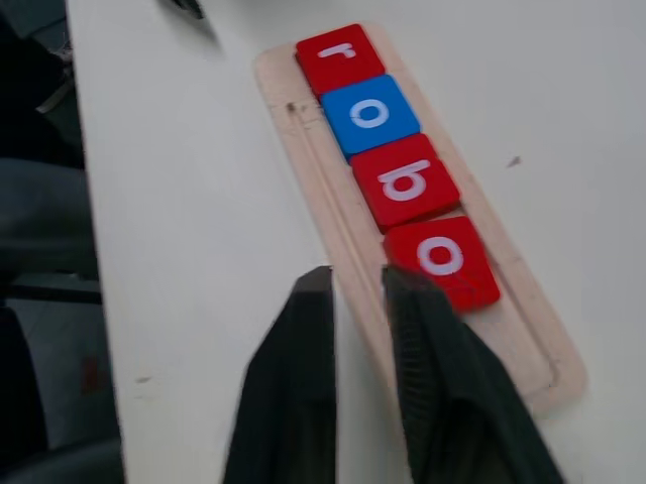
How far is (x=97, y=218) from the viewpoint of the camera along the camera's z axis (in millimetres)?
153

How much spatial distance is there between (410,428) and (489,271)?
6.2cm

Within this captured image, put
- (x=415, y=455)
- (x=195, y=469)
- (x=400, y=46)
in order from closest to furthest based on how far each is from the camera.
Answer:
1. (x=415, y=455)
2. (x=195, y=469)
3. (x=400, y=46)

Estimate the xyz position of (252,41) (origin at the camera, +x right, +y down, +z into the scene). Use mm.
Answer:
(-29, -88, 175)

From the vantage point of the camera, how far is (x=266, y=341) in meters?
0.071

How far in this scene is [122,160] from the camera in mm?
161

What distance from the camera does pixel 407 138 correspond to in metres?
0.141

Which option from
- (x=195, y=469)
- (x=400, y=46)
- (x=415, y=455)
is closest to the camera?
(x=415, y=455)

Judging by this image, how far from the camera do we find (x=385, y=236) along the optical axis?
0.131m

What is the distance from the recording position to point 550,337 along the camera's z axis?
0.122 metres

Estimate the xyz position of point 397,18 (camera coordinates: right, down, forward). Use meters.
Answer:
(0.035, -0.098, 0.173)

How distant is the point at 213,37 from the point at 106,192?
0.275ft

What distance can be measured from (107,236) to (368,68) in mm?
119

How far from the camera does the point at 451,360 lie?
0.063 m

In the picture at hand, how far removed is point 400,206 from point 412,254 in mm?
18

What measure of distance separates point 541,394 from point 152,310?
0.128 meters

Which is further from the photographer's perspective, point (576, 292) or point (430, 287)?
point (576, 292)

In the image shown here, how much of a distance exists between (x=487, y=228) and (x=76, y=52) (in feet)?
0.640

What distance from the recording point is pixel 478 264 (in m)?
0.121

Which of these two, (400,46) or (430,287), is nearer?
(430,287)

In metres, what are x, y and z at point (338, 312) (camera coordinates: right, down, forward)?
(0.007, 0.023, 0.131)

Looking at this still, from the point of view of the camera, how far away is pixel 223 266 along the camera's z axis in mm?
141

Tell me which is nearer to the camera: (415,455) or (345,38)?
(415,455)
